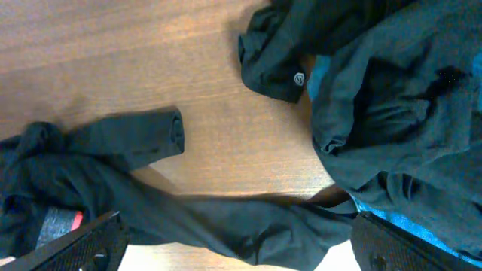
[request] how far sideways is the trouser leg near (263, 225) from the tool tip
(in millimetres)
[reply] My estimate is 35 millimetres to the right.
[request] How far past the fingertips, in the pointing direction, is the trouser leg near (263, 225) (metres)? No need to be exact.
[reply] About 0.20 metres along the axis.
